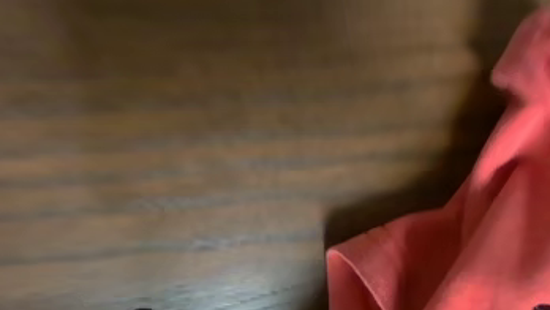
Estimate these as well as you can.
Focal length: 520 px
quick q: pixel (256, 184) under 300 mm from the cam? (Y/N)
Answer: Y.
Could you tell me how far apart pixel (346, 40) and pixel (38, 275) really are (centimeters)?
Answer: 12.6 cm.
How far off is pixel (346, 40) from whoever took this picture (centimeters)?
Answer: 18.0 cm.
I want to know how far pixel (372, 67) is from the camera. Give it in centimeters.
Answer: 18.2 cm.
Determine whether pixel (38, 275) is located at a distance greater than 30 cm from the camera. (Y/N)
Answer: N.
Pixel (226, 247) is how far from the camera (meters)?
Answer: 0.179 m.
